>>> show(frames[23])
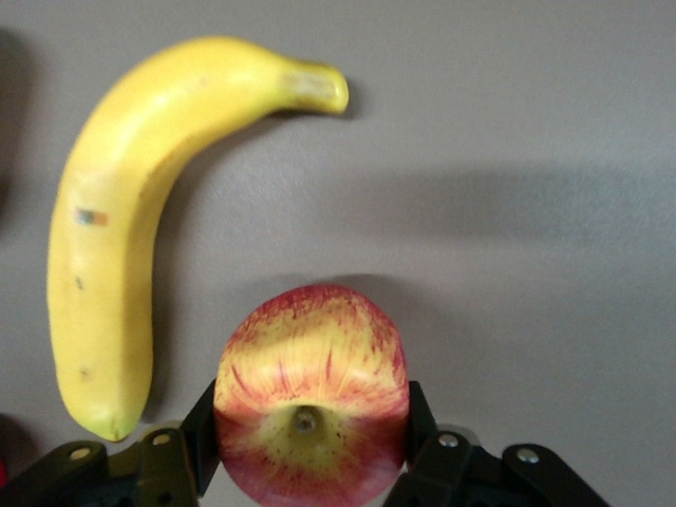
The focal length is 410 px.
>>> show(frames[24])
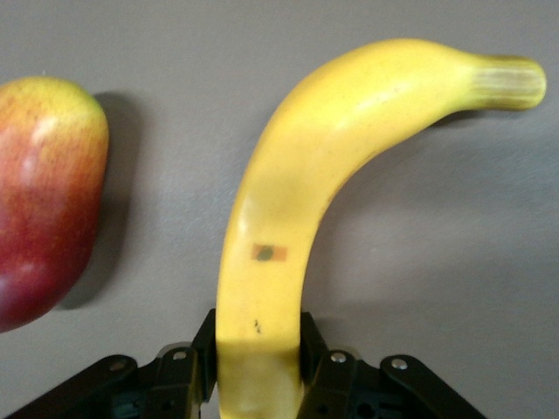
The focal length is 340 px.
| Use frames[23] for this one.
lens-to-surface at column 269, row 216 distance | 19 cm |
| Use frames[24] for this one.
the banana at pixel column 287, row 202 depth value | 11 cm |
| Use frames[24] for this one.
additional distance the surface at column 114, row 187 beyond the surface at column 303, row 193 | 6 cm |
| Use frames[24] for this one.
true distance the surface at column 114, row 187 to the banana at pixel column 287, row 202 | 11 cm |
